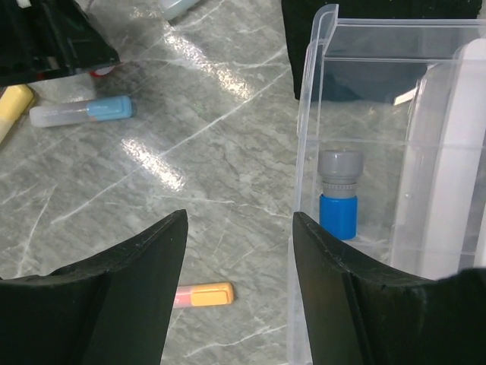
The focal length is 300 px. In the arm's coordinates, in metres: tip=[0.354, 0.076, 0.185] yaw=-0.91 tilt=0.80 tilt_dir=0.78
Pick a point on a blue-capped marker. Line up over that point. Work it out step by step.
Blue-capped marker: at (108, 108)
Going straight down, the gripper lands at: (265, 185)
Error right in the picture ≈ -0.166 m
Error up in the picture ≈ 0.082 m
Picture right, in the arm's axes = (cos(yaw), sin(yaw)) = (cos(-0.91), sin(-0.91)) = (0.614, -0.790)
Picture up, in the arm's axes = (-sin(yaw), cos(yaw)) = (0.790, 0.614)
Move = error right · picture right + error up · picture up = -0.166 · (0.614, -0.790) + 0.082 · (0.790, 0.614) = (-0.037, 0.181) m
New position = tip + move = (0.354, 0.076) + (-0.037, 0.181) = (0.317, 0.257) m
Length of the move = √((-0.037)² + 0.181²) = 0.185 m
Lined up already (within 0.02 m)? 0.185 ≥ 0.02, so no
